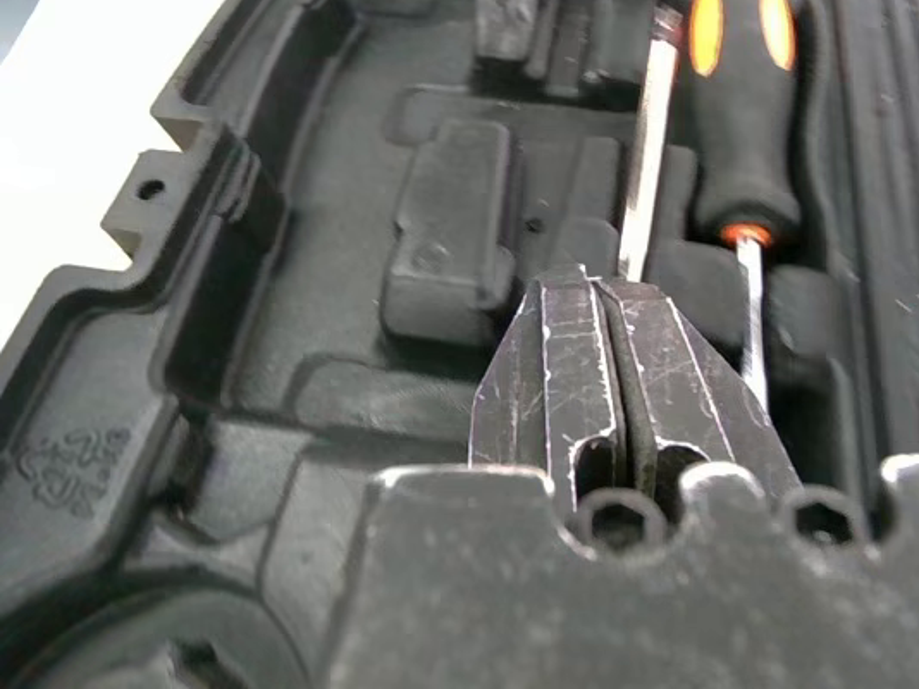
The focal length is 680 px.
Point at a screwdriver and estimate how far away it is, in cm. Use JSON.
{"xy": [740, 24], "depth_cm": 15.5}
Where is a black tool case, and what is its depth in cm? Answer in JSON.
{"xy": [243, 500], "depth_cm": 11.0}
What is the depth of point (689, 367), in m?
0.071
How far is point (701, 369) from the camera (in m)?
0.072
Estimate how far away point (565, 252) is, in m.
0.127
